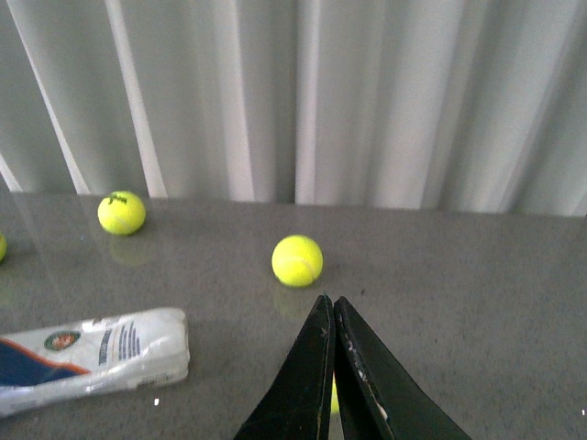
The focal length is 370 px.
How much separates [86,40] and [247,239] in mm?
393

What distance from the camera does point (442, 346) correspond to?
0.415 metres

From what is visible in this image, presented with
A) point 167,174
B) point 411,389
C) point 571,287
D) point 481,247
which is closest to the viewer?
point 411,389

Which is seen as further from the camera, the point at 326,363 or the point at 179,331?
the point at 179,331

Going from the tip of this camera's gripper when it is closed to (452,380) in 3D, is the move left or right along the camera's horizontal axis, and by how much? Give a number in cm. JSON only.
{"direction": "right", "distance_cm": 15.7}

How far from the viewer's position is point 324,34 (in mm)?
510

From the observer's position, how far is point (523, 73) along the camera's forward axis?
541 mm

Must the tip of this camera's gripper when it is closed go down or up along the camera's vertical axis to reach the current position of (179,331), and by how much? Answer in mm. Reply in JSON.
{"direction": "down", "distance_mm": 87}

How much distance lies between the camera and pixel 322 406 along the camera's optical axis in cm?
6.3

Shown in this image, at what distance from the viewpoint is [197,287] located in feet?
1.611

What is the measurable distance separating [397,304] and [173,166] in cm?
44.9

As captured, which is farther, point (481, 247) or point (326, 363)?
point (481, 247)

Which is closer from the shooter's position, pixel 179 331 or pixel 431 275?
pixel 179 331

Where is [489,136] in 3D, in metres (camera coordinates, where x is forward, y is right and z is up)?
(0.612, 0.330, 0.149)

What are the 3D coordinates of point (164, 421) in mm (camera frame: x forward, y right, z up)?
(336, -120, -183)

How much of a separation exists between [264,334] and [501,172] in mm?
495

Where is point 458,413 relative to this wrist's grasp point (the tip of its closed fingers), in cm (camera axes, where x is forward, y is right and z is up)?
(24.7, 15.0, -16.0)

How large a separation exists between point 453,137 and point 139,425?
0.614 metres

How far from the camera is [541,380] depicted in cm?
38.1

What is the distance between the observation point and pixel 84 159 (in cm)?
65.0

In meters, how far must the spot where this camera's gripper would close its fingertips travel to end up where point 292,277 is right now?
0.369

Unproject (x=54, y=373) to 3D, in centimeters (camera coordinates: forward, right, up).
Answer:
(32.5, -21.5, -13.4)

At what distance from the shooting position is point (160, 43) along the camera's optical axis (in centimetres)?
54.1

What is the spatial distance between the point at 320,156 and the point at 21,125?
528mm

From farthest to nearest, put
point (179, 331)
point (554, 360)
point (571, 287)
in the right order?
point (571, 287) → point (554, 360) → point (179, 331)

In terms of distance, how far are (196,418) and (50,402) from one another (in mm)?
141

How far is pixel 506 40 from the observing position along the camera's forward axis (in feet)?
1.743
